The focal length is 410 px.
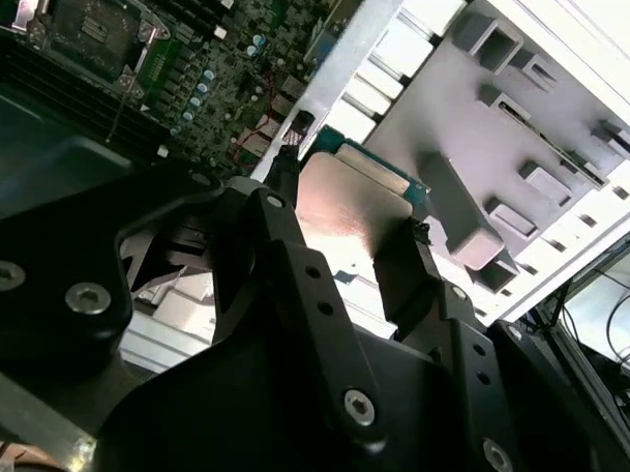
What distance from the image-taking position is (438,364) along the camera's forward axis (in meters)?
0.089

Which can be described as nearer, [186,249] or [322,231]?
[186,249]

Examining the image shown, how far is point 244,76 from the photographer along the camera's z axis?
33.8 centimetres

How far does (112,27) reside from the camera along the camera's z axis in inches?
12.52

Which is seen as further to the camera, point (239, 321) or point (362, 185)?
point (362, 185)

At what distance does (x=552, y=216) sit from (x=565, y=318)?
1274 millimetres

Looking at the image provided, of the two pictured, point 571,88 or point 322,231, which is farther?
point 571,88

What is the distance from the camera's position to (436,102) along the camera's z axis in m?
0.364

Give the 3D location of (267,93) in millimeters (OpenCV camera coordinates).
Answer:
(-40, -119, 342)

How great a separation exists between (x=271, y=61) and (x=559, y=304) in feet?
4.011

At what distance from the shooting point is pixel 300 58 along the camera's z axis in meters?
0.329

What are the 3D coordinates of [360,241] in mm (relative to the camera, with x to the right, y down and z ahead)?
(17, 2, 153)

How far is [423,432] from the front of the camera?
2.79 inches

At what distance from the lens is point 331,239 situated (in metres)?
0.152

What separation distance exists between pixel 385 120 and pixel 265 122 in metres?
0.114

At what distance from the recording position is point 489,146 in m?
0.385

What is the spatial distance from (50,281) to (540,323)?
54.31 inches

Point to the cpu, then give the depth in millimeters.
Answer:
[343,210], 145 millimeters
